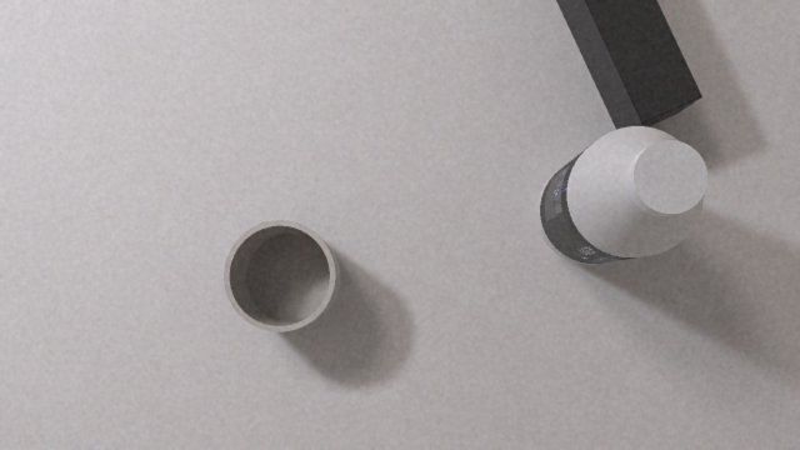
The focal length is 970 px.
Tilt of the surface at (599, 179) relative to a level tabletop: 64°
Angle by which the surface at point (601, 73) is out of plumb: 0°
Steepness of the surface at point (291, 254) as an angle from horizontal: 0°
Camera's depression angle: 86°
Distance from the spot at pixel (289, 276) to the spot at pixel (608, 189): 21 centimetres
